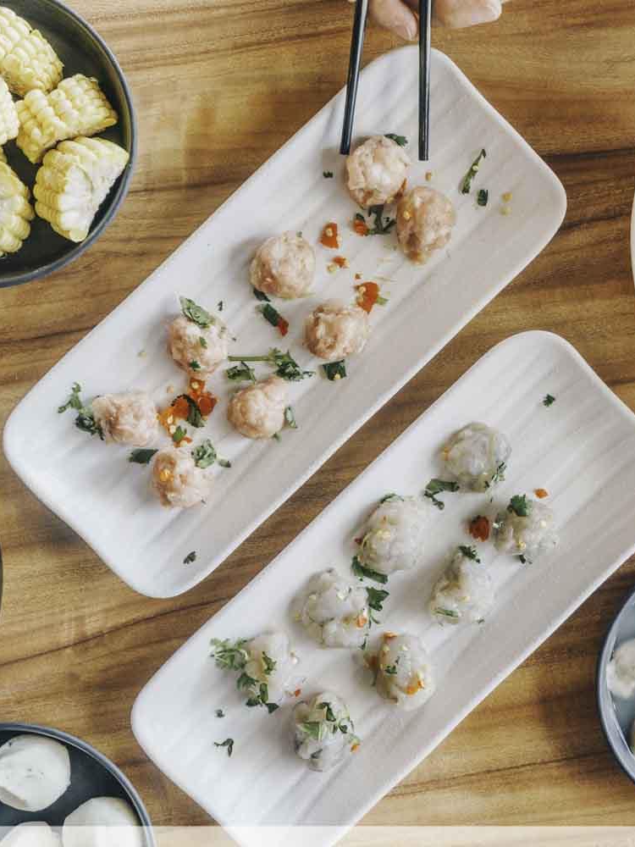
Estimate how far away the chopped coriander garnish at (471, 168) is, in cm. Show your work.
Endpoints: (483, 148), (461, 194)
Actual size: about 2.4 cm
Size in pixels = sqrt((483 - 461)^2 + (194 - 148)^2) = 51 px
Focal length: about 1340 px
Distance from the camera = focal length * actual size / size in pixels = 1340 * 2.4 / 51 = 63.1 cm
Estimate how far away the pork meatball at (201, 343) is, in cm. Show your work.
Endpoints: (196, 323), (196, 378)
Actual size: about 2.6 cm
Size in pixels = 378 - 323 = 55 px
Distance from the camera = focal length * actual size / size in pixels = 1340 * 2.6 / 55 = 63.3 cm
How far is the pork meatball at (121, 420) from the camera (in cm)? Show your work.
Endpoints: (94, 419), (159, 419)
Actual size: about 3.1 cm
Size in pixels = 159 - 94 = 65 px
Distance from the camera = focal length * actual size / size in pixels = 1340 * 3.1 / 65 = 63.9 cm
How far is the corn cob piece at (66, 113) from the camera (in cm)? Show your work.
Endpoints: (15, 141), (107, 97)
Actual size: about 4.6 cm
Size in pixels = sqrt((107 - 15)^2 + (141 - 97)^2) = 102 px
Distance from the camera = focal length * actual size / size in pixels = 1340 * 4.6 / 102 = 60.4 cm
